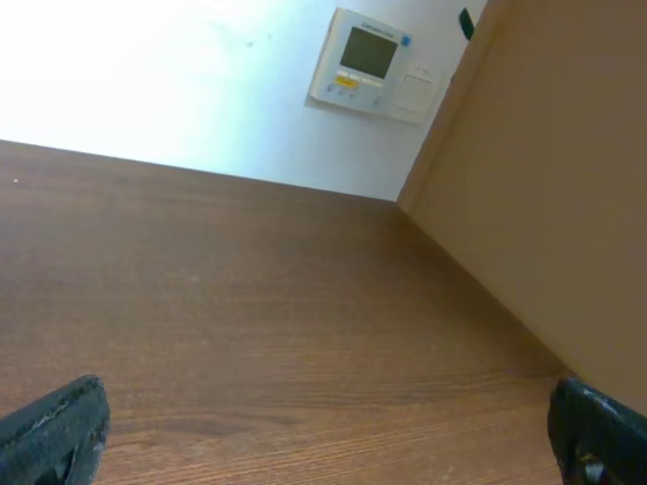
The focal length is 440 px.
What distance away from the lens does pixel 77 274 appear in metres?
0.360

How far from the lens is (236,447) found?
0.911ft

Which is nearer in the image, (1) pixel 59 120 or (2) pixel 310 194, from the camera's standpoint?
(1) pixel 59 120

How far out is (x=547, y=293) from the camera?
0.549m

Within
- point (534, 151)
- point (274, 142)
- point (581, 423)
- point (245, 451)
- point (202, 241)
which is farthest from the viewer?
point (274, 142)

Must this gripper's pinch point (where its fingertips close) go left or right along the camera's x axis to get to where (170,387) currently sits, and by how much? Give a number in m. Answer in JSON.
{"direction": "left", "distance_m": 0.104}

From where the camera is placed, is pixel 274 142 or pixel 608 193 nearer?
pixel 608 193

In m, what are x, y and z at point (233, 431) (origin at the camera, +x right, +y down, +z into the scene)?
(-0.059, 0.125, 0.287)

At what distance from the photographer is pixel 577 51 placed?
1.746 ft

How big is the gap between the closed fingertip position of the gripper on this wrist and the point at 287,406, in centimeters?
24.2

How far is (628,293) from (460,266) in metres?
0.229

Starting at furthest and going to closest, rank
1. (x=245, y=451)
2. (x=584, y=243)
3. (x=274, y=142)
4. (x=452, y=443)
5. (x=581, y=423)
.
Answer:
(x=274, y=142), (x=584, y=243), (x=452, y=443), (x=245, y=451), (x=581, y=423)

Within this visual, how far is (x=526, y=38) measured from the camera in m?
0.593

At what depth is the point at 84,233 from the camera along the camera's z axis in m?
0.410

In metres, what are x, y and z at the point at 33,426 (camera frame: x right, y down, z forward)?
(-0.049, 0.031, 0.073)

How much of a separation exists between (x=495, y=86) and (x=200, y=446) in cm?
60.0

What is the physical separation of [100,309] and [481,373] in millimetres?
359

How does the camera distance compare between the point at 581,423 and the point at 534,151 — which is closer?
the point at 581,423

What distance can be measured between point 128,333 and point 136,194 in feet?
0.753

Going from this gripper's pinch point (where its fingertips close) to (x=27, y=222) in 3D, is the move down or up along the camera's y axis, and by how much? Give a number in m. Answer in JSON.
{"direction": "up", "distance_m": 0.052}

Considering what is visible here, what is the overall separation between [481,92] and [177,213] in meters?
0.472

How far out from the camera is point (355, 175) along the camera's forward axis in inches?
29.11

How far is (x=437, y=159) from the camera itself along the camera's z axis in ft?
2.365

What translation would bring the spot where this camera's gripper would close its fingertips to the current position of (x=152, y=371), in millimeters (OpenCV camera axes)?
(-119, 55, 209)

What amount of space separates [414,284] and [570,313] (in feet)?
0.616

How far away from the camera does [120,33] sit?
494 millimetres

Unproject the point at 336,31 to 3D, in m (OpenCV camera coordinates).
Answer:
(0.017, -0.280, 0.579)
